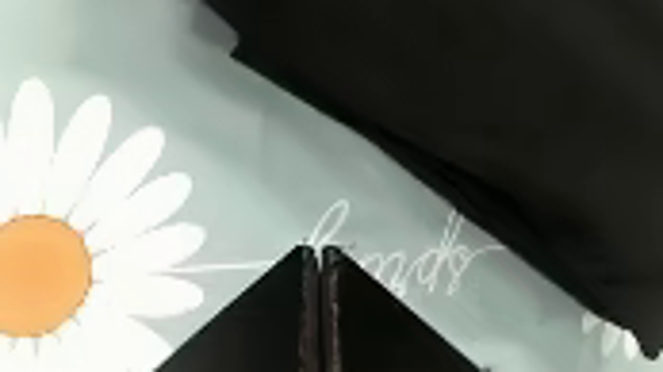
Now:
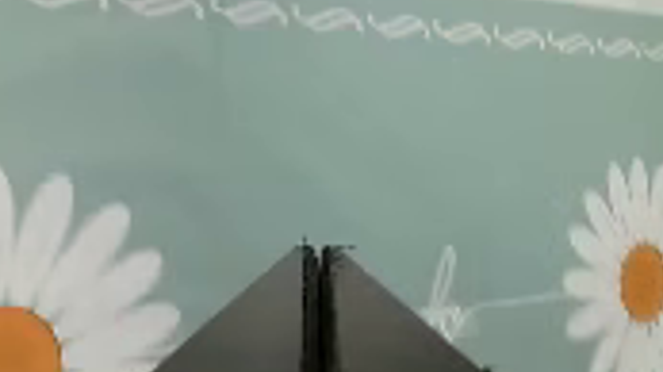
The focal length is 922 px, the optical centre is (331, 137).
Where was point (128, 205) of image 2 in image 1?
[163, 128]
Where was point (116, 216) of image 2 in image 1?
[151, 138]
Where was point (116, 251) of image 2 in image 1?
[149, 171]
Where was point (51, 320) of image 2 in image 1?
[83, 232]
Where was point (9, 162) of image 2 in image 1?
[52, 79]
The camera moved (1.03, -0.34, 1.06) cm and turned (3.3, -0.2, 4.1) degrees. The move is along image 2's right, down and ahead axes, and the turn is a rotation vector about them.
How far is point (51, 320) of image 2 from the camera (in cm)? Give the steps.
Match in image 1: (83, 232)
Lens distortion: small
Without the rotation = (83, 232) rotated by (-3.3, 0.2, -4.1) degrees = (94, 303)
Disparity in x = 94 − 51 = 43 px
Pixels from centre = 94 − 331 = -237 px
Depth = (focal length × move right − pixels from centre × move ahead) ÷ disparity = (922 × 1.03 − (-237) × 1.06) ÷ 43 = (949.66 − (-251.22)) ÷ 43 = 1200.88 ÷ 43 = 27.9 cm
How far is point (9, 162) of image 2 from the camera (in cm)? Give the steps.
Match in image 1: (52, 79)
Lens distortion: small
Without the rotation = (52, 79) rotated by (-3.3, 0.2, -4.1) degrees = (54, 152)
Disparity in x = 54 − 9 = 45 px
Pixels from centre = 54 − 331 = -277 px
Depth = (focal length × move right − pixels from centre × move ahead) ÷ disparity = (922 × 1.03 − (-277) × 1.06) ÷ 45 = (949.66 − (-293.62)) ÷ 45 = 1243.28 ÷ 45 = 27.6 cm
